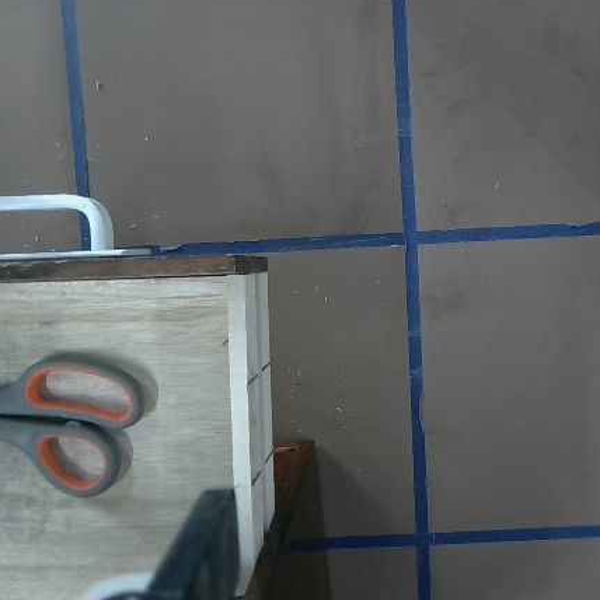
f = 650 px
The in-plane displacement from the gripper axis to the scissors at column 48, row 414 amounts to 205 mm to the left and 49 mm down.
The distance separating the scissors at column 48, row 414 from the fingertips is 294 mm.
